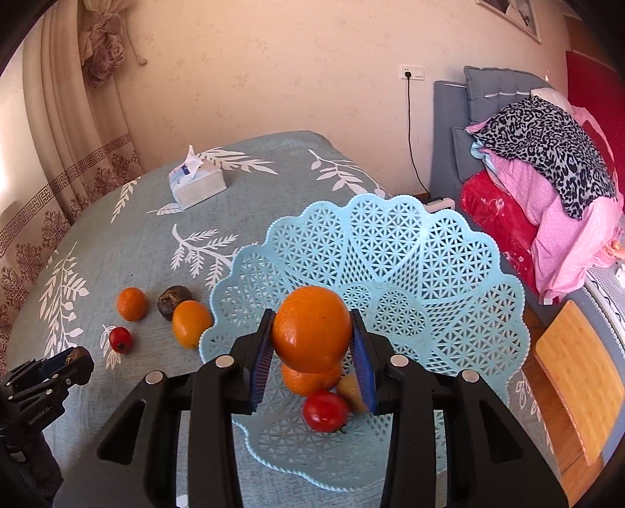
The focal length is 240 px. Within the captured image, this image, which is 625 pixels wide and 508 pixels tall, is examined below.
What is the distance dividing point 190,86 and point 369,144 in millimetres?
1004

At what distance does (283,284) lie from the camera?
207mm

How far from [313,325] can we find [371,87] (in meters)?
1.34

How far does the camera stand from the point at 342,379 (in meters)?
0.14

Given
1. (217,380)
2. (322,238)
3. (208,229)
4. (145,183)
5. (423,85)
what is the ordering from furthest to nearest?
(423,85), (145,183), (208,229), (322,238), (217,380)

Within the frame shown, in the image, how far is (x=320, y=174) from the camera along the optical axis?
383mm

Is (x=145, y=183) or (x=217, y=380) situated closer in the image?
(x=217, y=380)

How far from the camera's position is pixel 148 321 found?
0.706 feet

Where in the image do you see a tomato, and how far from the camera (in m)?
(325, 410), 0.113 m

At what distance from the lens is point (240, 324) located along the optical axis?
0.17 m

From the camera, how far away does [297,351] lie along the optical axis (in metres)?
0.10

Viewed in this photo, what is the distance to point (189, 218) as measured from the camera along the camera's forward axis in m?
0.35

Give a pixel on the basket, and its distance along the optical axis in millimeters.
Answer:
(390, 249), 209 millimeters

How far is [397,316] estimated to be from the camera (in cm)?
17.8

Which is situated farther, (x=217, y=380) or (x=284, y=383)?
(x=284, y=383)

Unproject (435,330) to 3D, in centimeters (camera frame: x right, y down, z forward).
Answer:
(9.8, 5.7, 16.2)

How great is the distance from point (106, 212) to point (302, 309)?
2.072ft

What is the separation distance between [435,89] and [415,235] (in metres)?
1.44

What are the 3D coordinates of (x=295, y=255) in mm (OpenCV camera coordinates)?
(-12, -1, 215)
